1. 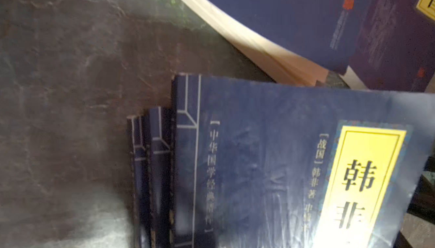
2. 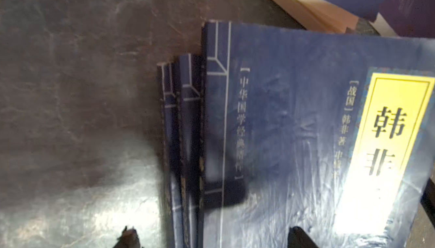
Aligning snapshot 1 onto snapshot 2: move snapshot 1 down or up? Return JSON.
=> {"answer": "up"}
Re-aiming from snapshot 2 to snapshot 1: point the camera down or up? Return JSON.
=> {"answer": "up"}
